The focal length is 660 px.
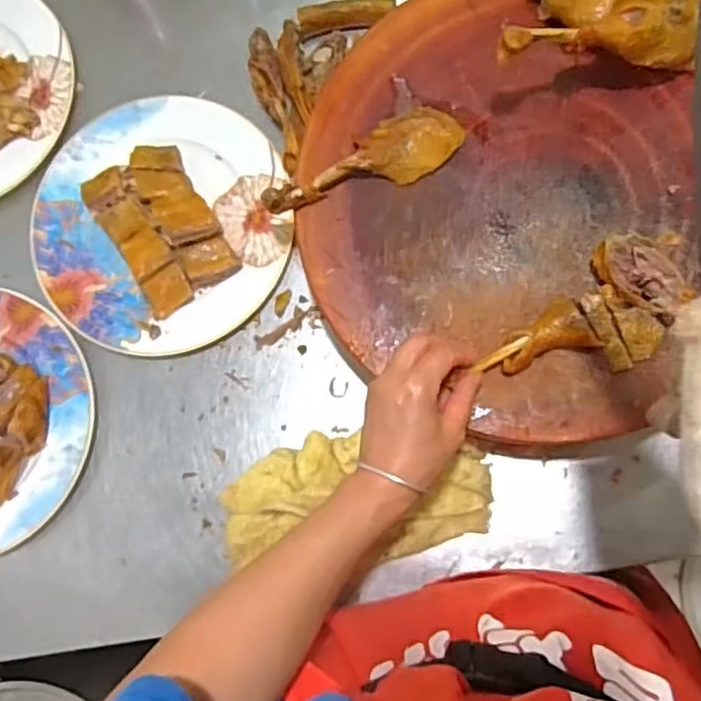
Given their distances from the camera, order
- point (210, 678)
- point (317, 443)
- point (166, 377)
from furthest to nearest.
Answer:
1. point (166, 377)
2. point (317, 443)
3. point (210, 678)

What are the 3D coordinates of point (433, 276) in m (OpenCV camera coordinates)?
(0.068, -0.060, 0.541)

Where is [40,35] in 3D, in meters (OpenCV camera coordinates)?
(-0.318, -0.323, 0.698)

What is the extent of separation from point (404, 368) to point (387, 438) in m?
0.051

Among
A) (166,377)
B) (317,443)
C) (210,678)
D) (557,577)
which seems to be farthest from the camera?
(166,377)

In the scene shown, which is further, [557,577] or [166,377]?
[166,377]

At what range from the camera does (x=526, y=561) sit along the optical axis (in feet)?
1.841

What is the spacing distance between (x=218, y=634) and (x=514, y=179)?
1.329ft

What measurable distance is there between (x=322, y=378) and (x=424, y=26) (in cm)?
32.1

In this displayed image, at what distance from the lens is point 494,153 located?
549 millimetres

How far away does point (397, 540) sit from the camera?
22.14 inches

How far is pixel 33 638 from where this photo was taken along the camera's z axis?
600mm

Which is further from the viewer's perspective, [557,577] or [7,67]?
[7,67]

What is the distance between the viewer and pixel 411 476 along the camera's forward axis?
0.452m

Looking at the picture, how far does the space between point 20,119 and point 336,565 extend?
1.798ft

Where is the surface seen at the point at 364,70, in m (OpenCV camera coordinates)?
(0.013, -0.240, 0.574)

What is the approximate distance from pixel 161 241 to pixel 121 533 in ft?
0.901

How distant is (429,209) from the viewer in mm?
547

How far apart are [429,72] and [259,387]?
1.038 feet

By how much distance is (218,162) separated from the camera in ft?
2.166

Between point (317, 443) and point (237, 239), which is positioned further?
point (237, 239)

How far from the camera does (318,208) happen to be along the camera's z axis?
56.0 cm

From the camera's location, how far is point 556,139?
1.786 ft
